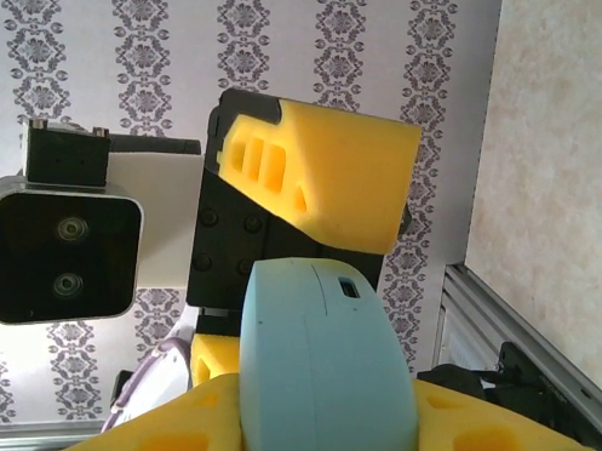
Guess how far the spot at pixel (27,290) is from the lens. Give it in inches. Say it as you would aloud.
Six inches
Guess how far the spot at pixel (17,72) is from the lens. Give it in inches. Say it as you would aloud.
Twenty-six inches
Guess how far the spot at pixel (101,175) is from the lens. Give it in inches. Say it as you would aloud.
Six inches
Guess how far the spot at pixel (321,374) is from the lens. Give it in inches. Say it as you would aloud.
Three inches
